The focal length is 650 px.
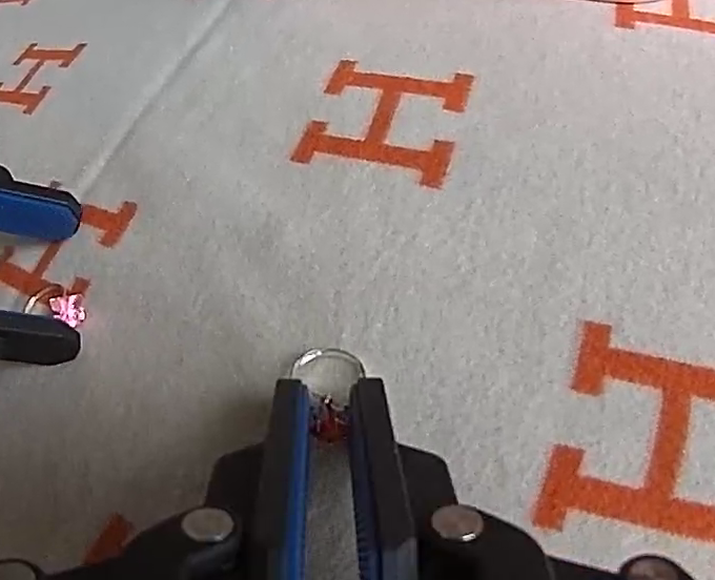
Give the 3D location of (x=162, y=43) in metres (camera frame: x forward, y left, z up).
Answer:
(0.230, 0.076, 0.096)

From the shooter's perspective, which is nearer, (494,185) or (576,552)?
(576,552)

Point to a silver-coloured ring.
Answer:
[322, 371]

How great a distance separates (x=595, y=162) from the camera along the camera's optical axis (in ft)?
0.50

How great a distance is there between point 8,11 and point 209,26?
6.50 inches

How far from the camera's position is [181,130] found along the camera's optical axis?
197 millimetres

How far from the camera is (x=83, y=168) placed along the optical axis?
7.83 inches

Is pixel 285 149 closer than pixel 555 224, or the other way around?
pixel 555 224

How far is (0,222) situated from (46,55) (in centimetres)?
13.0

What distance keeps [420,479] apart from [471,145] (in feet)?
0.32

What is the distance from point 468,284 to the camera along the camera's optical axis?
0.14 meters

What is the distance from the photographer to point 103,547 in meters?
0.13

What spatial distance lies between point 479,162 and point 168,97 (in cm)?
11.3

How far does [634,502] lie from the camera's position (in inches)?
4.32

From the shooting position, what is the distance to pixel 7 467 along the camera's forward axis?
14.4 centimetres

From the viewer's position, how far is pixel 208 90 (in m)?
0.20

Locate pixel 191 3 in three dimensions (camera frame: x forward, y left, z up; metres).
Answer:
(0.242, 0.069, 0.118)

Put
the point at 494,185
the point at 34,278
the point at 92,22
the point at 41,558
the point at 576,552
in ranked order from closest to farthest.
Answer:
the point at 576,552, the point at 41,558, the point at 494,185, the point at 34,278, the point at 92,22
